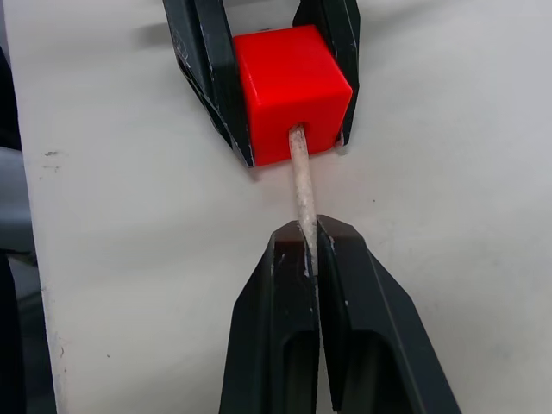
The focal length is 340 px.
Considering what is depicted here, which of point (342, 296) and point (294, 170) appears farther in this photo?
point (294, 170)

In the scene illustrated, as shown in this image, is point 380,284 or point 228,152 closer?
point 380,284

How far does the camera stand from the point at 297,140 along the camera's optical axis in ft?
0.338

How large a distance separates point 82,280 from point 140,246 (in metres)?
0.018

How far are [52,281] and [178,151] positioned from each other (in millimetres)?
54

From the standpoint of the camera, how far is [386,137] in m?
0.121

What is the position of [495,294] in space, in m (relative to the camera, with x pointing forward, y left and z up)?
(0.099, -0.065, -0.027)

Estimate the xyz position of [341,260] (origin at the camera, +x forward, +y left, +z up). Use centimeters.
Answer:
(6.9, -1.4, -1.2)

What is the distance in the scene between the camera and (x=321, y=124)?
0.106 m

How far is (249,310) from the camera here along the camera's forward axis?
0.210 ft

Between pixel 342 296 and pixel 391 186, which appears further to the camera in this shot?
pixel 391 186

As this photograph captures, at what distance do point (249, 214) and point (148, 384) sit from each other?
0.173 feet

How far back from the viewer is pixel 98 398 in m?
0.078

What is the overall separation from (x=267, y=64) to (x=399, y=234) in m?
0.066

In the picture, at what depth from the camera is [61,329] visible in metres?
0.086

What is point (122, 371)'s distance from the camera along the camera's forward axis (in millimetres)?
83

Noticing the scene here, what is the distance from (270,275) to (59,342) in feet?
0.200

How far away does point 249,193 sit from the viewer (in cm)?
10.9

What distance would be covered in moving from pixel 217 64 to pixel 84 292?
7.4cm

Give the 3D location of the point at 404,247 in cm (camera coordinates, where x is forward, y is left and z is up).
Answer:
(10.4, -4.0, -1.4)

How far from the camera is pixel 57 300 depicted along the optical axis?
9.2 cm

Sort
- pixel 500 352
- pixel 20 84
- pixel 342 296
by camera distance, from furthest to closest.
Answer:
pixel 20 84, pixel 500 352, pixel 342 296

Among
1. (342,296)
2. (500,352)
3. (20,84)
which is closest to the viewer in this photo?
(342,296)
